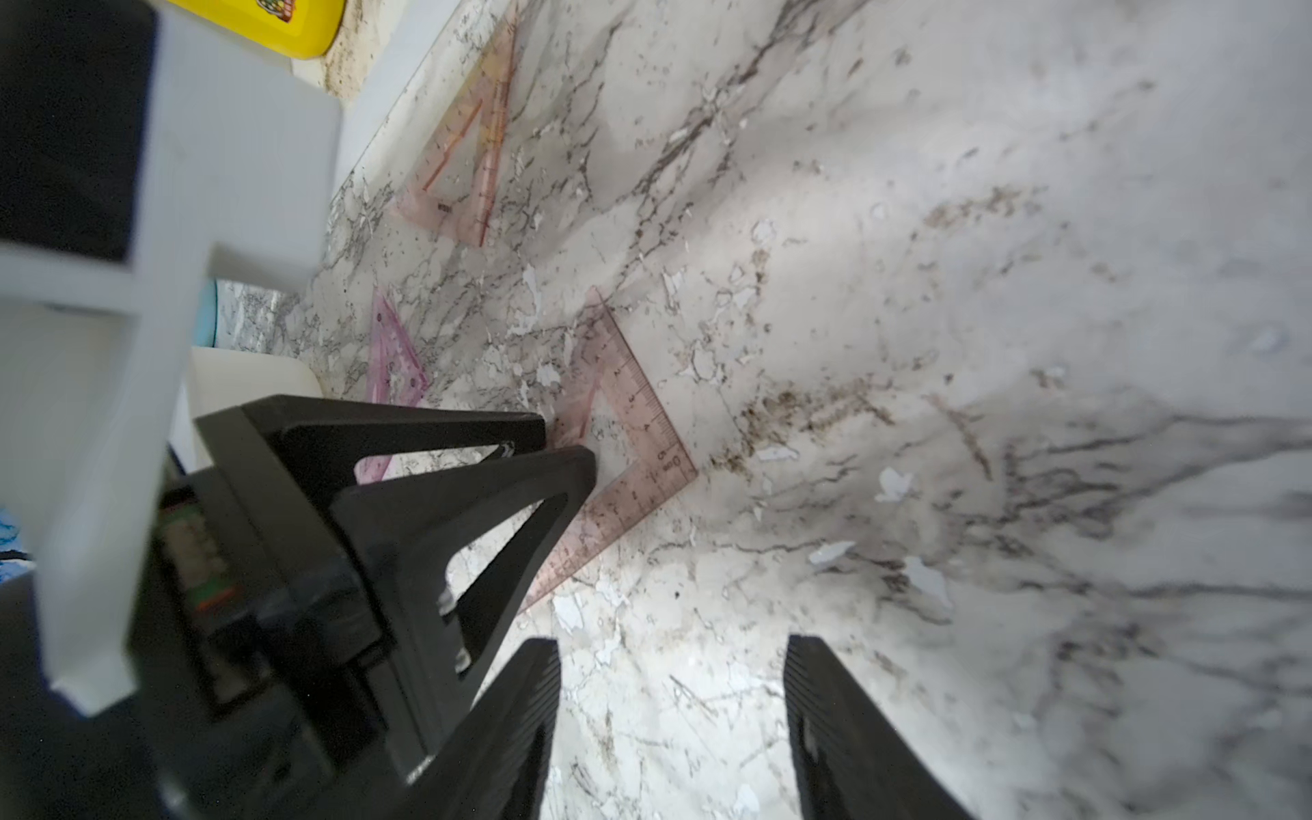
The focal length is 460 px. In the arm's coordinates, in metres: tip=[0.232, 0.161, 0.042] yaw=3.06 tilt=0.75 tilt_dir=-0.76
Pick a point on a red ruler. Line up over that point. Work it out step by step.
Red ruler: at (603, 368)
Spot straight below the gripper: (746, 601)
Error right in the image ≈ -0.052 m
Error up in the image ≈ 0.061 m
Image right, in the arm's axes = (cos(yaw), sin(yaw)) = (cos(3.06), sin(3.06)) = (-0.997, 0.082)
Image up, in the arm's axes = (-sin(yaw), cos(yaw)) = (-0.082, -0.997)
Move = error right × image right + error up × image up = -0.052 × (-0.997, 0.082) + 0.061 × (-0.082, -0.997) = (0.047, -0.065) m
Goal = tip + move = (0.232, 0.161) + (0.047, -0.065) = (0.279, 0.096) m
Length of the move = √(0.047² + (-0.065)²) = 0.080 m
Lined up already (within 0.02 m)? 0.080 ≥ 0.02, so no
